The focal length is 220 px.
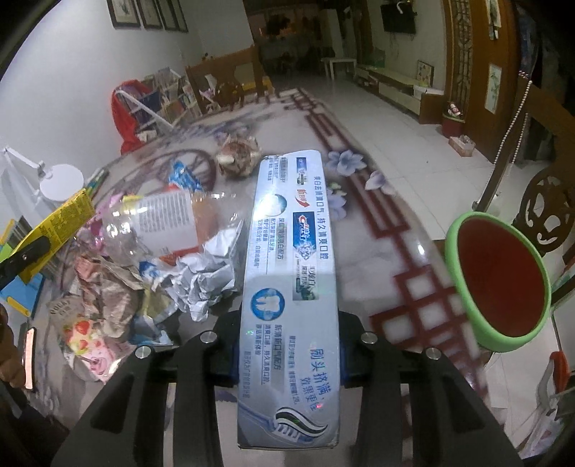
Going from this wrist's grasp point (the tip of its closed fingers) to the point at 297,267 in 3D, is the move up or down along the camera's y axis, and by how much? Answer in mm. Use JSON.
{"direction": "up", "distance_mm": 26}

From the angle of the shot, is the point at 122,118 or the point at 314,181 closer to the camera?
the point at 314,181

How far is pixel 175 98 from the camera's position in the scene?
1.185 m

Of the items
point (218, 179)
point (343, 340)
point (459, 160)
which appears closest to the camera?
point (343, 340)

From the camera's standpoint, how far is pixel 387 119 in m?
1.966

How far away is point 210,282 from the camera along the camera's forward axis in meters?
0.155

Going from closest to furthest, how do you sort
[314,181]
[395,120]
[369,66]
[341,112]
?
1. [314,181]
2. [395,120]
3. [341,112]
4. [369,66]

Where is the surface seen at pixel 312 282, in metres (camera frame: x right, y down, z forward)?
(0.010, 0.016, 0.085)

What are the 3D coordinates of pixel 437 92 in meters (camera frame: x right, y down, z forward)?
(1.611, -1.612, 1.551)

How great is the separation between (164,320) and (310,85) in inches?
166.32

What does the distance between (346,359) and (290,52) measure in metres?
5.853

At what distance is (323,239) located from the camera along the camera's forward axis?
9.5cm

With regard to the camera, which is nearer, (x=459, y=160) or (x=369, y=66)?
(x=459, y=160)

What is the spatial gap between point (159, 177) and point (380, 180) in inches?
16.17

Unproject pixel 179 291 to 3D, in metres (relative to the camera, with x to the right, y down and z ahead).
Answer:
(-0.084, 0.038, 0.154)

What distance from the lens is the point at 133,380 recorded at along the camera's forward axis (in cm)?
4.8

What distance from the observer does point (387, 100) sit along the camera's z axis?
2279 millimetres

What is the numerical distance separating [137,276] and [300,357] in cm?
16.7

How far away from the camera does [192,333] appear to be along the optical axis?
0.181m

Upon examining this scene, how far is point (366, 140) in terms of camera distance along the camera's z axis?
1.708 meters

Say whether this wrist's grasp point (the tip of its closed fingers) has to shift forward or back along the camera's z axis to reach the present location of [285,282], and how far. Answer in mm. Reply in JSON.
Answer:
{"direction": "back", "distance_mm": 43}

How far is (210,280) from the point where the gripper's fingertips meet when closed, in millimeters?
64

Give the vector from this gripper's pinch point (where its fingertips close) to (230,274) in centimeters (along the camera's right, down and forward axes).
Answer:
(-4.5, -1.1, 3.4)

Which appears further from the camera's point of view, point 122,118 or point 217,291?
point 122,118

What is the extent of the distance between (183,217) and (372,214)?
18.6 centimetres

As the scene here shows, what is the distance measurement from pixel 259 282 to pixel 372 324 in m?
0.116

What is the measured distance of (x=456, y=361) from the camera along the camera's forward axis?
4.58 inches
